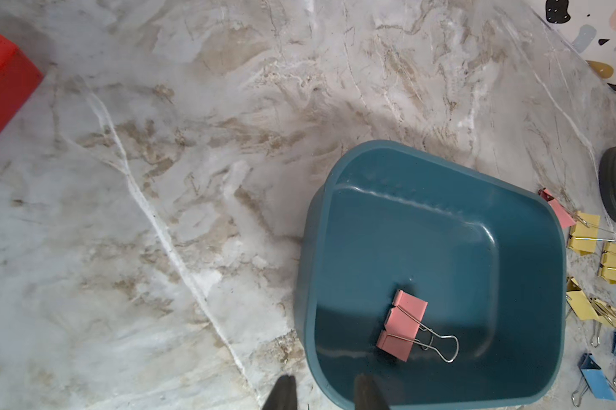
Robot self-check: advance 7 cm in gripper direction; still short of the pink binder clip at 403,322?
Yes.

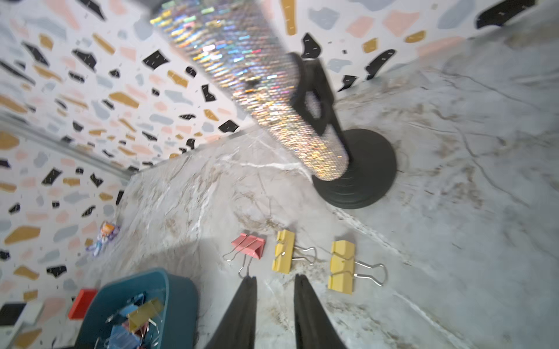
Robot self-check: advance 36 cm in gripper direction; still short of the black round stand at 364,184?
No.

